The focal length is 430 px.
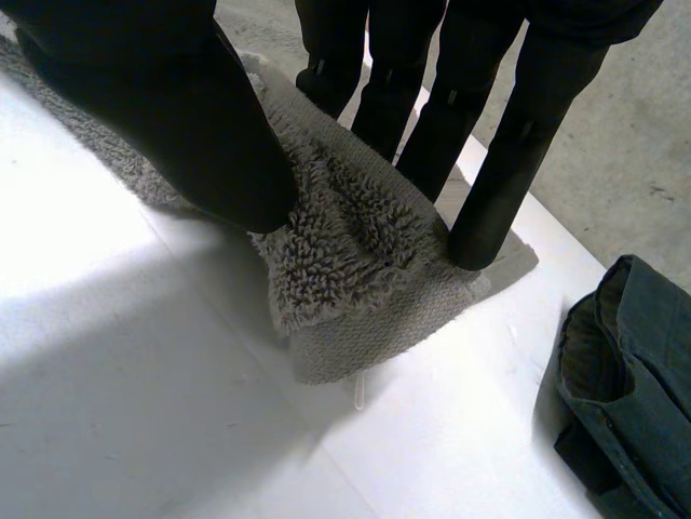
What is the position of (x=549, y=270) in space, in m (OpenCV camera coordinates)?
(0.202, 0.014, 0.414)

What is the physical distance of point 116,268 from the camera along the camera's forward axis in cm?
14.8

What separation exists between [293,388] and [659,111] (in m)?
0.565

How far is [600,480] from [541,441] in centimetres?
3.2

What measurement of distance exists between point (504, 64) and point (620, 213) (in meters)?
0.248

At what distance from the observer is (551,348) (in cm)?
30.0

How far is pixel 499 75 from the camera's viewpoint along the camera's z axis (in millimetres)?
577

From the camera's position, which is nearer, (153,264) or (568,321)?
(153,264)

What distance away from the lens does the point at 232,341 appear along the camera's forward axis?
15.6cm

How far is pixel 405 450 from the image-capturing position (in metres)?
0.168

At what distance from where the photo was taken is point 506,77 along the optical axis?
1.875ft

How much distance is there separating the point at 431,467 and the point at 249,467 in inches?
3.07

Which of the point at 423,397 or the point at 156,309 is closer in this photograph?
the point at 156,309

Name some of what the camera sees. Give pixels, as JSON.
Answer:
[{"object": "grey towel", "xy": [346, 250]}]

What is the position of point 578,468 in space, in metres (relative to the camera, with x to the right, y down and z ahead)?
(0.122, 0.110, 0.218)

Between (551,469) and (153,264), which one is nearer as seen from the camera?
(153,264)

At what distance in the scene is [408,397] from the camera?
0.616ft

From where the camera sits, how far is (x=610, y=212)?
1.808ft
